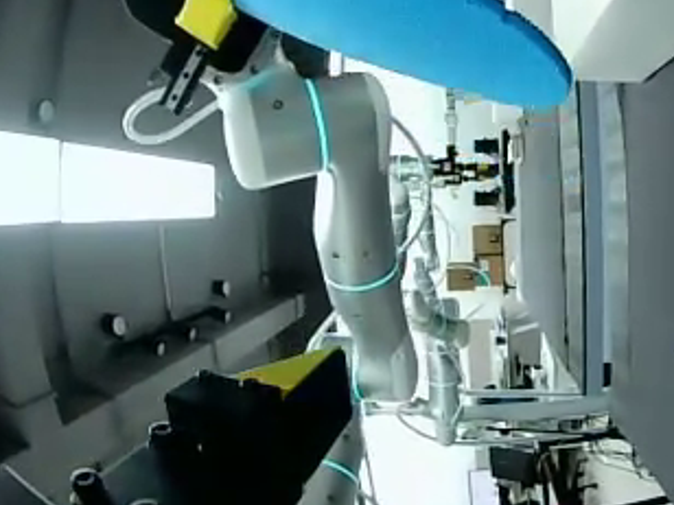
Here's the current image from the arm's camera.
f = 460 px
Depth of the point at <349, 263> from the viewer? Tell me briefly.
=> 0.49m from the camera.
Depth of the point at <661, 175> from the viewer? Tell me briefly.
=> 0.52m from the camera.
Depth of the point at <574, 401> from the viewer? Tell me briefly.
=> 1.86m from the camera.
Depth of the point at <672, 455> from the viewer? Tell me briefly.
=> 0.51m from the camera.
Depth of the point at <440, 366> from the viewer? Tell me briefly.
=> 1.80m from the camera.
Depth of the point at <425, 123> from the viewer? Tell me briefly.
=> 4.44m from the camera.
